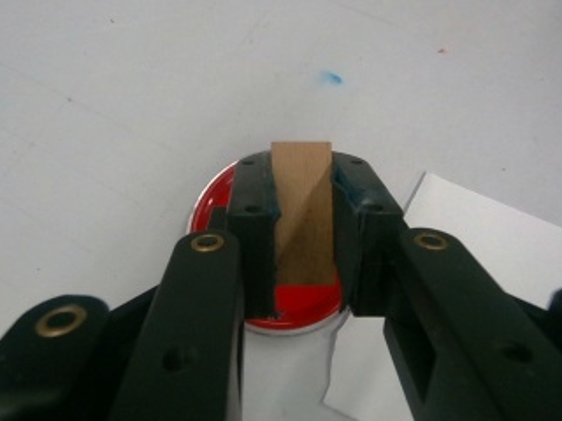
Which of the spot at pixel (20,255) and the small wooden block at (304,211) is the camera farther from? the spot at pixel (20,255)
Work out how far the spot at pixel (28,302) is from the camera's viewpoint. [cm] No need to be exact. 17 cm
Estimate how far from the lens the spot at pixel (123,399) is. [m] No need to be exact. 0.05 m
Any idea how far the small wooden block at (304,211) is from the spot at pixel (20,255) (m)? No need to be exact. 0.15 m
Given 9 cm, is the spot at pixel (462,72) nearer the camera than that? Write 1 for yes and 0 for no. 0
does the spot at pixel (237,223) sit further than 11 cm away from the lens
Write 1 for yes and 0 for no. 0
